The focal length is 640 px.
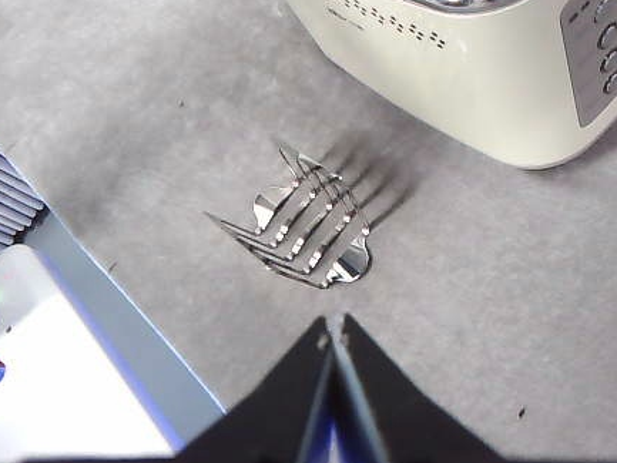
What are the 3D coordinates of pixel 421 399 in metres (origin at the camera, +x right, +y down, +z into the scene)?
(0.017, 0.025, 0.095)

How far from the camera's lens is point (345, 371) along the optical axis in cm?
10.7

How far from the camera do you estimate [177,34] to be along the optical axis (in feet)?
2.037

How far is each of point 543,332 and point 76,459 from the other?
355mm

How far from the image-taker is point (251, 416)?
0.295 feet

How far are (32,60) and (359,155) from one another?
0.431 meters

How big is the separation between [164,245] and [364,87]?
206 millimetres

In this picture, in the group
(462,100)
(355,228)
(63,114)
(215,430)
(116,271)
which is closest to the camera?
(215,430)

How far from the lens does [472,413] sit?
37.8 centimetres

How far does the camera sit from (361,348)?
0.369 ft

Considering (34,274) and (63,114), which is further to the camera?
(63,114)

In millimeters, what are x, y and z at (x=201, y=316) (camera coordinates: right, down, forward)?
(-80, 64, 489)

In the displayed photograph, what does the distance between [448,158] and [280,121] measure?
0.151m

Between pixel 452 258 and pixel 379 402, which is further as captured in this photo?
pixel 452 258

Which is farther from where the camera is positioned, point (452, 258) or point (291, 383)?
point (452, 258)

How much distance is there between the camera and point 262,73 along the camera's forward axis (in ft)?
1.814

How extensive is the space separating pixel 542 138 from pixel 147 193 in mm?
338

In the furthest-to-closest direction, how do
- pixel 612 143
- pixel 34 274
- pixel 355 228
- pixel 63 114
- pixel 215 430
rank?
pixel 63 114, pixel 34 274, pixel 355 228, pixel 612 143, pixel 215 430

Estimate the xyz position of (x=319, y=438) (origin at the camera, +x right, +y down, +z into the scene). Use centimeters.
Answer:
(0.2, 3.2, 10.2)

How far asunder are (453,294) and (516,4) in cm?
19.7

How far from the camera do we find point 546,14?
0.900 ft

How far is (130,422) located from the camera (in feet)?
1.574

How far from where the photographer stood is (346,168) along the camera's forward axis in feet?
1.573
